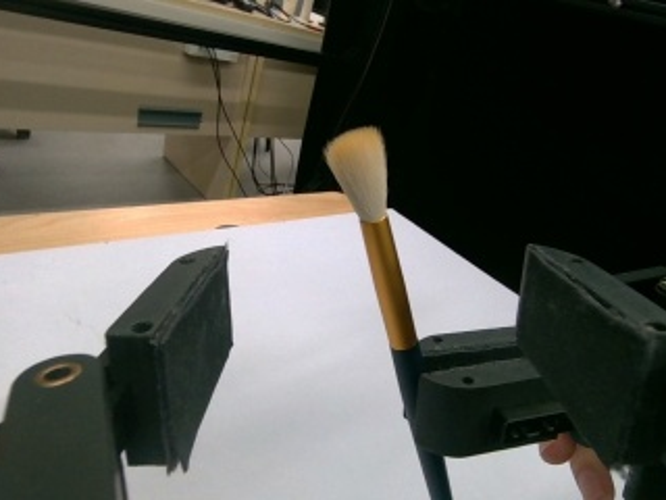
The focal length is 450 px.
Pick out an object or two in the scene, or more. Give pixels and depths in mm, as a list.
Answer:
- brush (386,271): 105 mm

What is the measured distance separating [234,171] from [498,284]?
1.331m

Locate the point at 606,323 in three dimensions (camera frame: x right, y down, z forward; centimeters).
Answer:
(4.4, 1.2, 7.3)

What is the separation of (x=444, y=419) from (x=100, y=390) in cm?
8.3

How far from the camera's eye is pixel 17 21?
1.074 metres

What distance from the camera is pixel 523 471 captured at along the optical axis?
308 mm

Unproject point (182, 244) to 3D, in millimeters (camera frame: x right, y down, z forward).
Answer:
(-145, -5, 430)

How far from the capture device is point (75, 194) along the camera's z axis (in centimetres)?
156.4

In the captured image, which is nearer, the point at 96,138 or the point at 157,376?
the point at 157,376

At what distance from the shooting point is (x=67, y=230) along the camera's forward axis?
1.411 feet

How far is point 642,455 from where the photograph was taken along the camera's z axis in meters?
0.069

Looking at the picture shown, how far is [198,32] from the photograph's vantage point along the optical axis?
3.514 ft

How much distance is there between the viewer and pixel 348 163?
9.4 centimetres

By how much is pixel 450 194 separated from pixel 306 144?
51.3cm

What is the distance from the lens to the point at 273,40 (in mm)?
1480

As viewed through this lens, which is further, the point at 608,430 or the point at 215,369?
the point at 215,369

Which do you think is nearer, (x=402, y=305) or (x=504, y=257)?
(x=402, y=305)

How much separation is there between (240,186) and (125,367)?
1765mm
